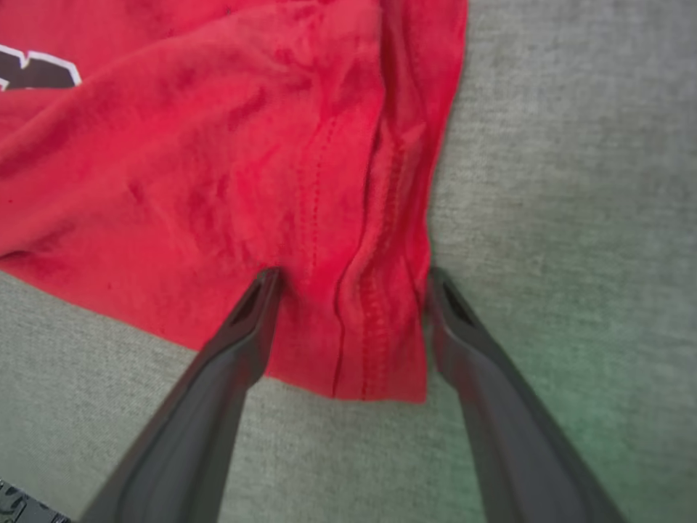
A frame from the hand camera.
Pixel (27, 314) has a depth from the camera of 138 mm.
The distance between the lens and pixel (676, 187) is 80 mm.
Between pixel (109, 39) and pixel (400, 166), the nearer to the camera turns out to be pixel (400, 166).
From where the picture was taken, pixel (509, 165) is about 89 mm away.
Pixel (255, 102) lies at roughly 104 mm from the camera.
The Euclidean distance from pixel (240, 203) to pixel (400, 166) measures 49 mm.
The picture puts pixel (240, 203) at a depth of 107 mm.
